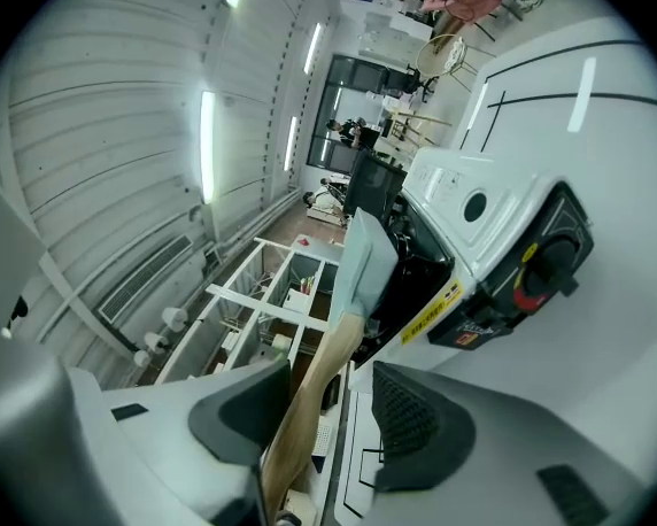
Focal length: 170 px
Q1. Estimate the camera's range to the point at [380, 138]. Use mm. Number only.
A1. 2029

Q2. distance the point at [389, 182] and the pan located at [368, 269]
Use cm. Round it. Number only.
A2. 136

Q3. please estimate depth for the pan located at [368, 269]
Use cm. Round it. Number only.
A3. 15

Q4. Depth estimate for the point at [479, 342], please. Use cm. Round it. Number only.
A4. 10

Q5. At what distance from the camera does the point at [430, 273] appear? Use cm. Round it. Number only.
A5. 14

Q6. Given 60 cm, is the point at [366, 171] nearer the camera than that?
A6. no

